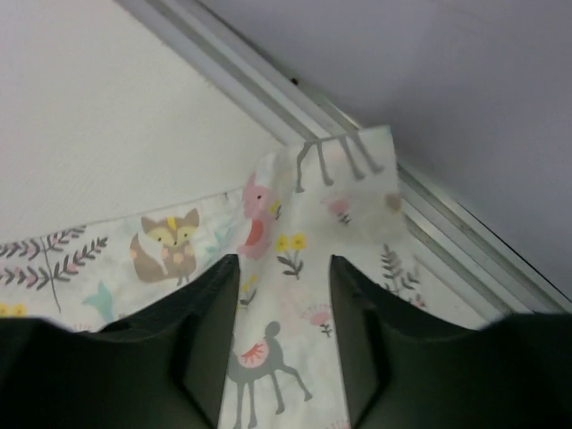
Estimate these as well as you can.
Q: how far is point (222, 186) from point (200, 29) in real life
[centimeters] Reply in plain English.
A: I'd say 14.6 cm.
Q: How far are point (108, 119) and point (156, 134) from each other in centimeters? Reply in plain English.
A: That's roughly 4.5 cm.
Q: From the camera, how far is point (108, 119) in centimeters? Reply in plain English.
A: Roughly 30.5 cm from the viewpoint.
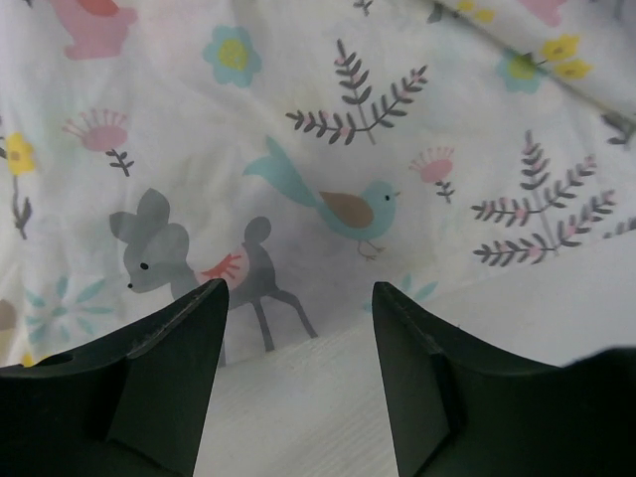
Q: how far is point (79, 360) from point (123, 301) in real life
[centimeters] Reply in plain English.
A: I'd say 12.1 cm.
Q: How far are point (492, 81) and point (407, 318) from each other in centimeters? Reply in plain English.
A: That's roughly 15.8 cm.
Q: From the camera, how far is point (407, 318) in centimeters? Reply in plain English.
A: Roughly 10.3 cm from the viewpoint.
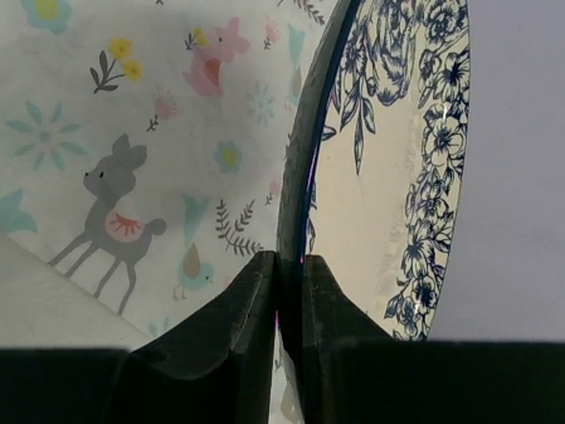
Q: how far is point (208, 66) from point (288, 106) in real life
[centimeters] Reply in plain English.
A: I'd say 10.3 cm.
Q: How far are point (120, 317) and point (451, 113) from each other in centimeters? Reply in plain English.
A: That's roughly 23.7 cm.
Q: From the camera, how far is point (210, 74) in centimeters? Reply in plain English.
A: Roughly 35.8 cm from the viewpoint.
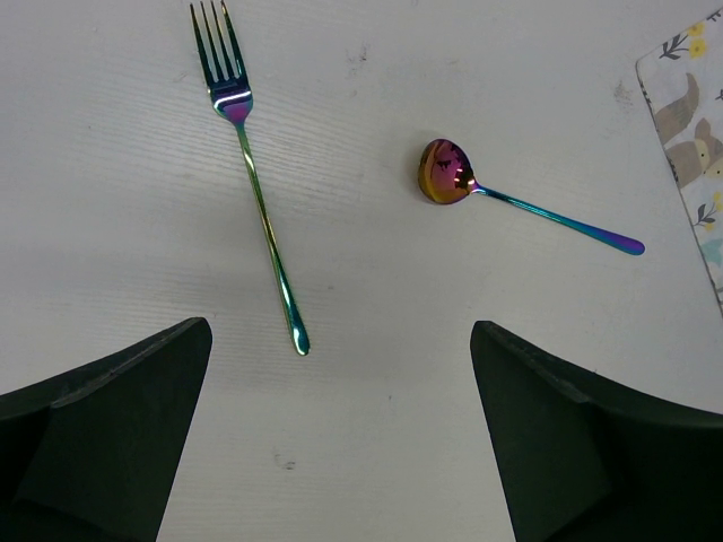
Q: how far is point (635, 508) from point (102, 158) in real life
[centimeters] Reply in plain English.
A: I'd say 27.9 cm.
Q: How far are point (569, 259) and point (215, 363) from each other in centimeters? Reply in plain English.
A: That's roughly 26.4 cm.
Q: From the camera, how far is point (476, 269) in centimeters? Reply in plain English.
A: Roughly 31.3 cm from the viewpoint.
